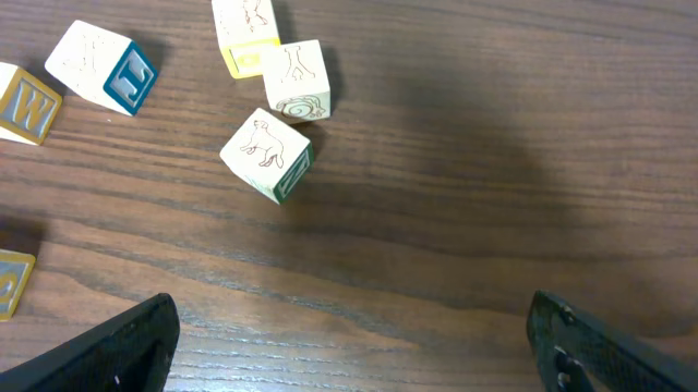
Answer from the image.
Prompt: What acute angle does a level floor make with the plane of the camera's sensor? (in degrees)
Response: 15 deg

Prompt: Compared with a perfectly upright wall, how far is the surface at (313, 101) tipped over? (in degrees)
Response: 2 deg

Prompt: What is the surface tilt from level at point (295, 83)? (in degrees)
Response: 4 deg

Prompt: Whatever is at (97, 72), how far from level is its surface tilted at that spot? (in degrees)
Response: 1 deg

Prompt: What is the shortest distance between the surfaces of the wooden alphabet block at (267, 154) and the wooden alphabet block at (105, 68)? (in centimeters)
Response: 6.4 cm

